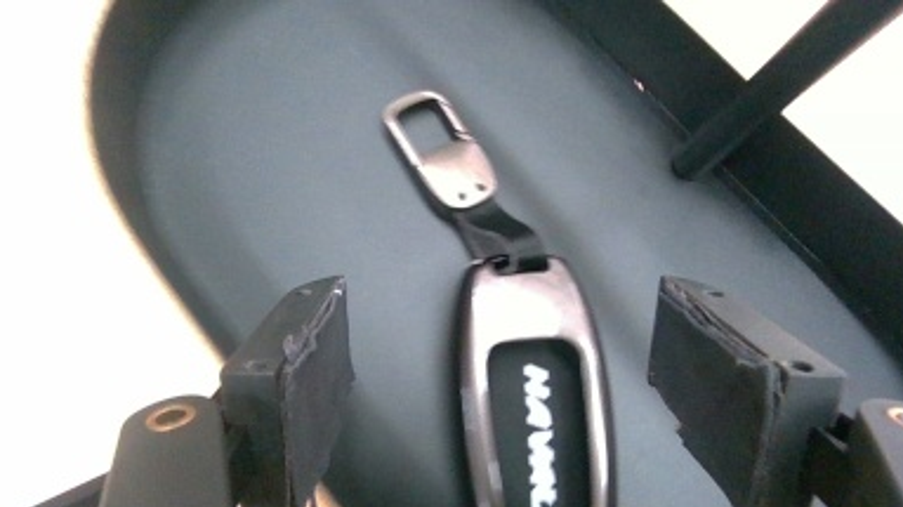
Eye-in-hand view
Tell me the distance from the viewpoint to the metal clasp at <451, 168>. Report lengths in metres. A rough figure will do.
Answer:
0.16 metres or so.
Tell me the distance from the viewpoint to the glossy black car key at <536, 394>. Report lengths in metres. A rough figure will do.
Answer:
0.14 metres or so.
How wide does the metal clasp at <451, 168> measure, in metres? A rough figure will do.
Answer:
Something like 0.02 metres.
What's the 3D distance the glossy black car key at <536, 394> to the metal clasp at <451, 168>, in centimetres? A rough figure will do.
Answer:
Best guess: 7 centimetres.
